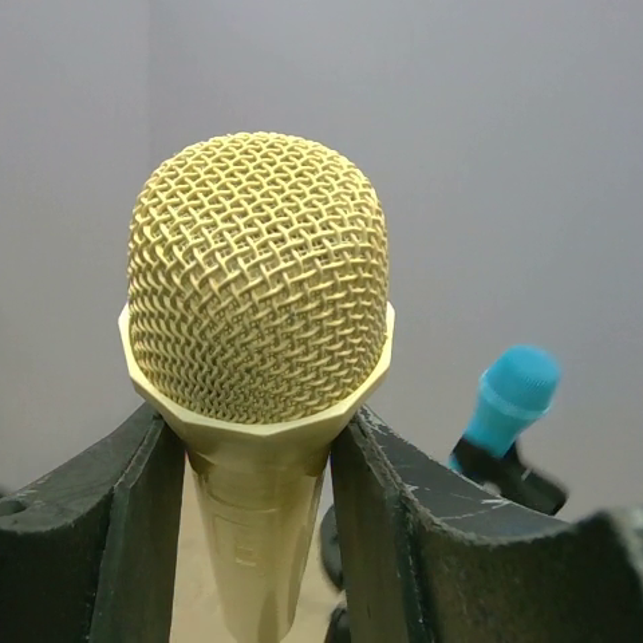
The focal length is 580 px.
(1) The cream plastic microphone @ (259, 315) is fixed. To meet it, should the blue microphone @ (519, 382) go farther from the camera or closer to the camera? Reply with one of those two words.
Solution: closer
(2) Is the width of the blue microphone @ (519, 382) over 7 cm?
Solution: no
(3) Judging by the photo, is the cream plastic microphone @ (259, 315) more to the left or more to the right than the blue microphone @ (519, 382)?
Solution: left
